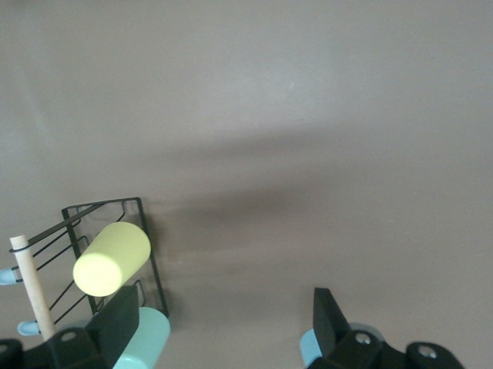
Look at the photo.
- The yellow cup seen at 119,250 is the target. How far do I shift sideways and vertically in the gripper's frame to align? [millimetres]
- Left 146 millimetres and down 43 millimetres
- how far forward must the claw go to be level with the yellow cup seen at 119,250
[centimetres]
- Roughly 19.8 centimetres
